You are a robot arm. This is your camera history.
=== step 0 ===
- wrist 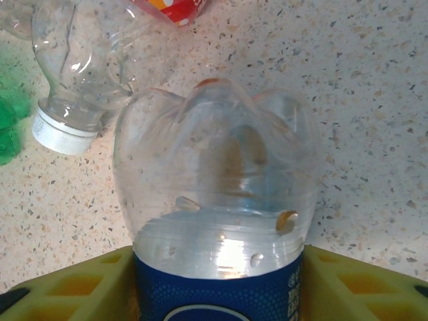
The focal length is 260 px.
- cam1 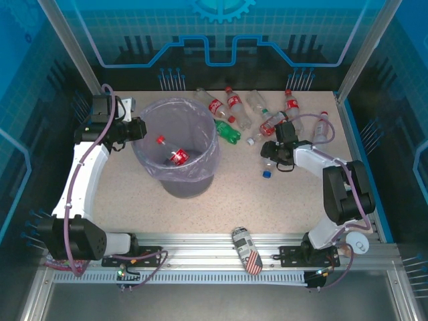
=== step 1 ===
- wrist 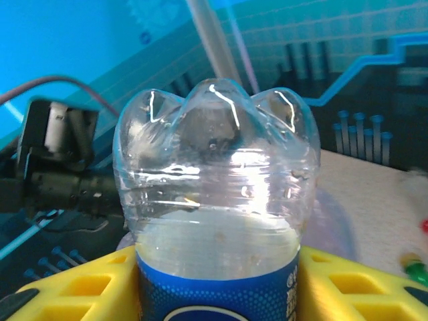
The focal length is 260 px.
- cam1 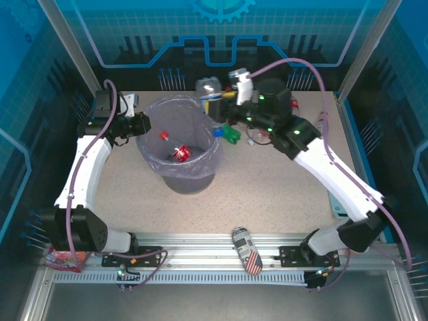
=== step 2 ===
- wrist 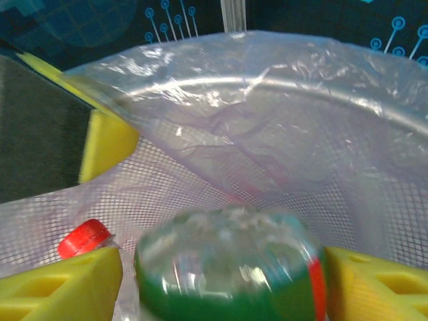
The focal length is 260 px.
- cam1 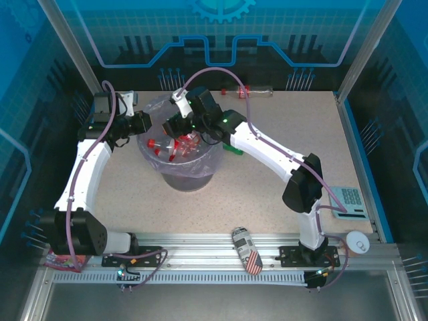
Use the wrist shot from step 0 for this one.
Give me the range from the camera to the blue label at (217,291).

6.5 centimeters

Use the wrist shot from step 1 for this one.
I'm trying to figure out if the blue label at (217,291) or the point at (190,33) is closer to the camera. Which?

the blue label at (217,291)

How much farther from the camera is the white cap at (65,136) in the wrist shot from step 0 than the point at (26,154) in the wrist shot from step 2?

2.9 centimeters

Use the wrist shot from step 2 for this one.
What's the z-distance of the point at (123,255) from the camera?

17.2 centimeters

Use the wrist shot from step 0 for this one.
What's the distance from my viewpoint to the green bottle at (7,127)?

16.0 centimeters

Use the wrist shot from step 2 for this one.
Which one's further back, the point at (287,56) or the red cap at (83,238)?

the red cap at (83,238)

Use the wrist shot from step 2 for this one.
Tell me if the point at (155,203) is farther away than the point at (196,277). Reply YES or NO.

YES

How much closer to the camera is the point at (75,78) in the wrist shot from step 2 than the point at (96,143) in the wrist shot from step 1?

51.3 centimeters

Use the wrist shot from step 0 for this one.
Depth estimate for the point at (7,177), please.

18.0 centimeters

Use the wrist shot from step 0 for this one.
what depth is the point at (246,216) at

7.2 centimeters

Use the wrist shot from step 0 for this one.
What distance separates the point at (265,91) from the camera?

13.2 centimeters

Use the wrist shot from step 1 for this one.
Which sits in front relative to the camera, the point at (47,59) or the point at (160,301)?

the point at (160,301)

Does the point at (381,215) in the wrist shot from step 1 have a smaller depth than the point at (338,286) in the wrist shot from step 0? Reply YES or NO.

NO

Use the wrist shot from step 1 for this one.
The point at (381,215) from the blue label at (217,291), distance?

56.7 centimeters

